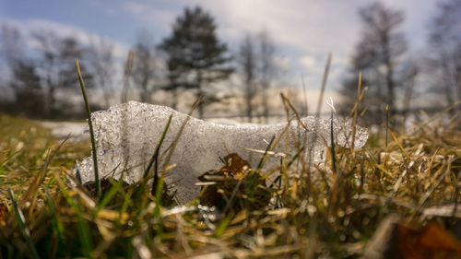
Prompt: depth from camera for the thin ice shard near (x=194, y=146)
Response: 27.8 cm

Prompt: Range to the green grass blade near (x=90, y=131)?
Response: 24.6 cm

